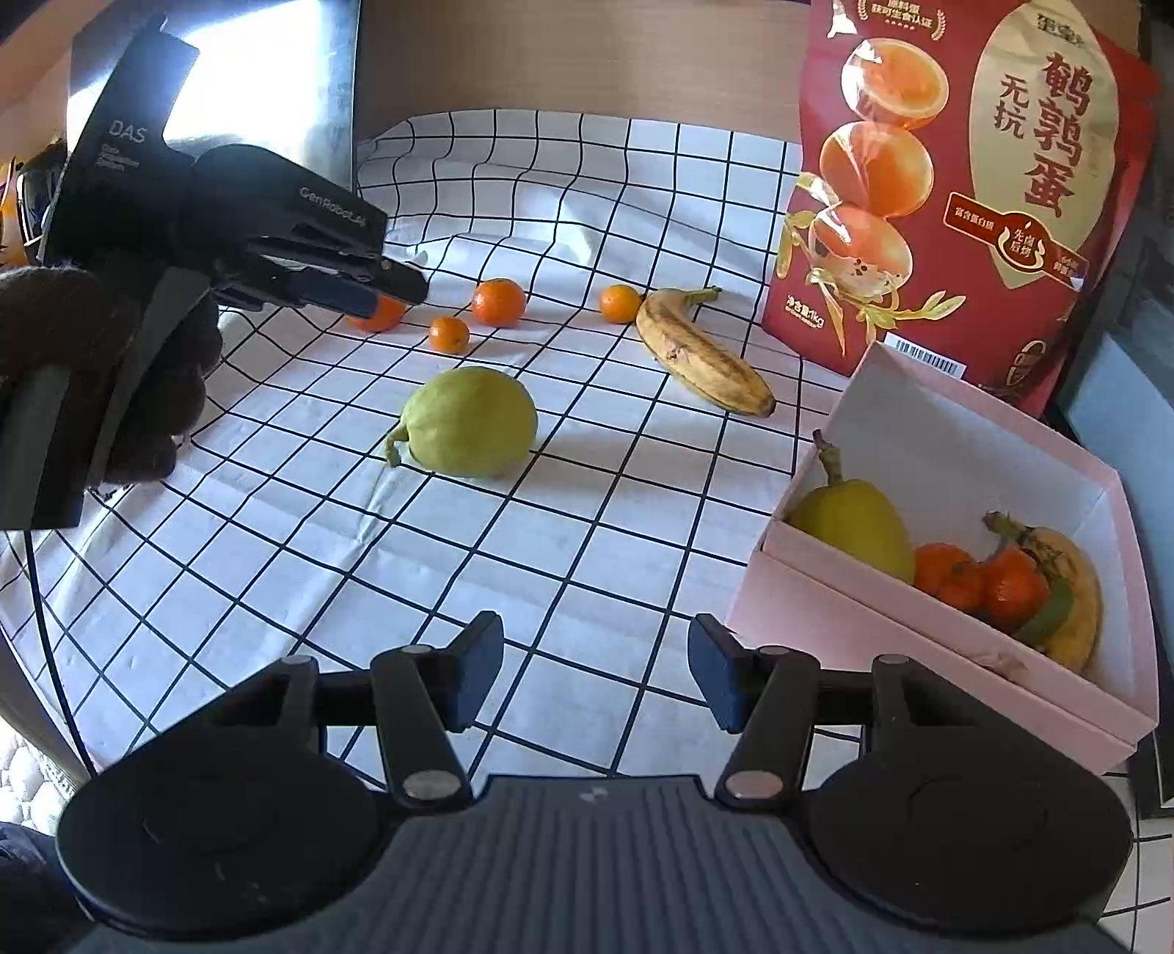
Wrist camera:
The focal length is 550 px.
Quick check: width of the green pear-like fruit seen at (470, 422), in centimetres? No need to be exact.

I'd estimate 7 cm.

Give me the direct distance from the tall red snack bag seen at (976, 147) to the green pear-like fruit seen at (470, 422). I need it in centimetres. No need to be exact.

Just about 36 cm.

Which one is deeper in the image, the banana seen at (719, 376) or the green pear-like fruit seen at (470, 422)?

The banana, by depth.

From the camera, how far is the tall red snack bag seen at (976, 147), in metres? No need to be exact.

It's 0.23 m away.

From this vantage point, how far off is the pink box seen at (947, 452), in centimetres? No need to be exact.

I'd estimate 30 cm.

